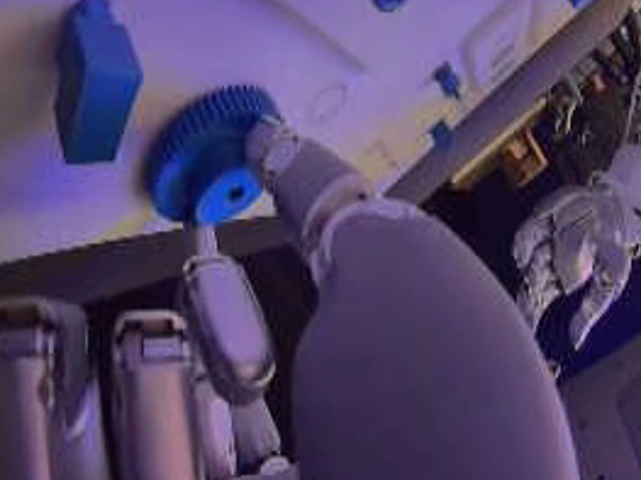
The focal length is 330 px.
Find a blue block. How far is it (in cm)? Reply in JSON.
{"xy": [98, 62], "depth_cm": 5.0}
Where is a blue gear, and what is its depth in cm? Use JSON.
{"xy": [196, 171], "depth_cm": 12.2}
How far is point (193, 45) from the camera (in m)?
0.084
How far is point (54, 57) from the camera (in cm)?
6.1
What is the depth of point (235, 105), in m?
0.108
